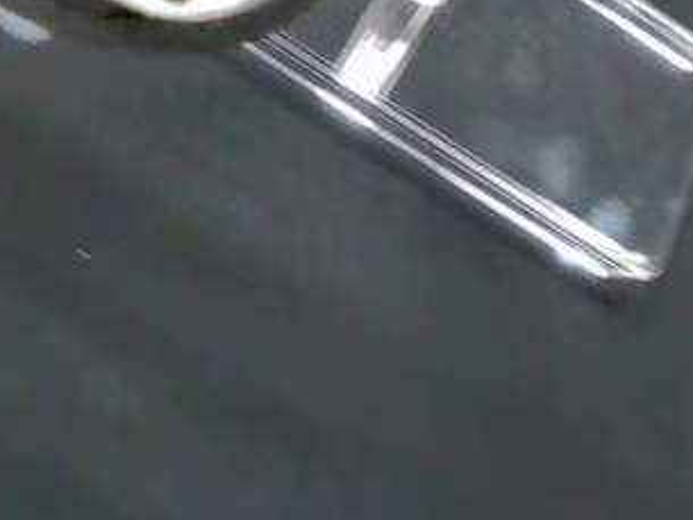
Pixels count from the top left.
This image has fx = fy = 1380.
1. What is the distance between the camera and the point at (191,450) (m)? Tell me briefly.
Around 0.322 m.
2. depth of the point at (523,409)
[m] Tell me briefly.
Roughly 0.360 m.
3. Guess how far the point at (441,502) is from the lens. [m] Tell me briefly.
Close to 0.339 m.
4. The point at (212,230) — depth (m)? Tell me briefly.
Its depth is about 0.351 m.
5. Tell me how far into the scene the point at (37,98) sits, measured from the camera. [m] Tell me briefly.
Looks like 0.351 m.
